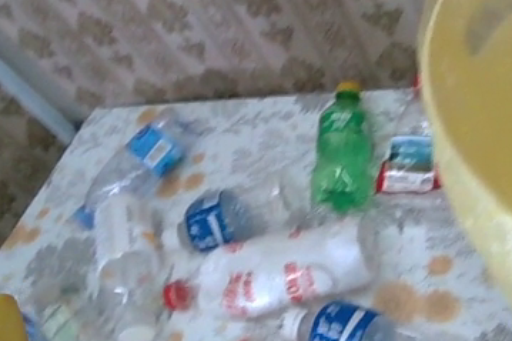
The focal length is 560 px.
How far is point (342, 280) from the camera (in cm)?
50.4
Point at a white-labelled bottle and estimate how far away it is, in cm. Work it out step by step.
Location: (277, 270)
Edge pixels: (262, 237), (280, 309)
Size in the image = √((280 - 262)² + (309 - 237)²) = 74 px
True size ≈ 7.3 cm
Depth = focal length · true size / size in the image = 560 · 7.3 / 74 = 55.2 cm
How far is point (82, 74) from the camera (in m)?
0.914
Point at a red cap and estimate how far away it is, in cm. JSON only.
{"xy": [178, 294], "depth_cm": 59.5}
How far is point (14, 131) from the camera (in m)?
0.940
